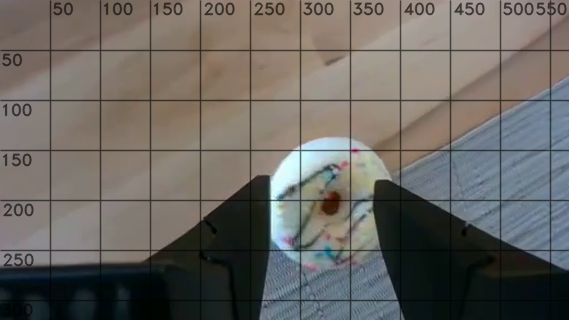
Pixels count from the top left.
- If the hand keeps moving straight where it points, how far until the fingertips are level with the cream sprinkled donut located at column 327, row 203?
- Approximately 1.1 centimeters.
